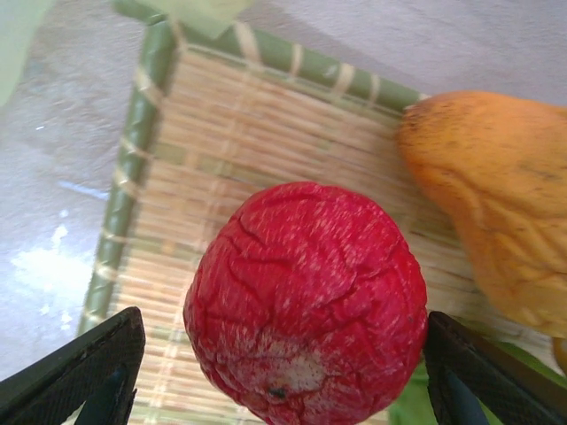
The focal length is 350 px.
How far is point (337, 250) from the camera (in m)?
0.079
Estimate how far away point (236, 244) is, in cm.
8.6
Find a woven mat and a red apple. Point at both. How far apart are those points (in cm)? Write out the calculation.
Woven mat: pixel (221, 168), depth ≈ 12.1 cm
Red apple: pixel (306, 300), depth ≈ 7.4 cm
Gap across the image ≈ 4.2 cm
Depth gap = 12.1 − 7.4 = 4.7 cm
Distance = √(gap across the image² + depth gap²) = √(4.2² + 4.7²) = 6.3 cm
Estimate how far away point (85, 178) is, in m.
0.126
